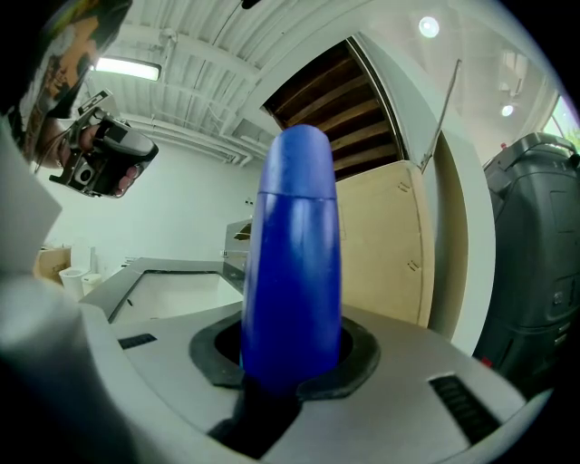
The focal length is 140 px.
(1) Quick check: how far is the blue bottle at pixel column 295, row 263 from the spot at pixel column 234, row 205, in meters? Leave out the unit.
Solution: 2.782
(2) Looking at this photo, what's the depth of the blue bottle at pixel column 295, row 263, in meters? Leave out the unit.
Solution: 0.056
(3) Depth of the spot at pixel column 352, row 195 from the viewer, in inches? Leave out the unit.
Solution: 9.5
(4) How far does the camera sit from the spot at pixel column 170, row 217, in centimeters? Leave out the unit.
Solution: 180.7
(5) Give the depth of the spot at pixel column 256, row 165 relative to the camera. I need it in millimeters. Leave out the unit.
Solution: 2934
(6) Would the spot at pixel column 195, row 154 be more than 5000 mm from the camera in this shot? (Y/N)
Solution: N
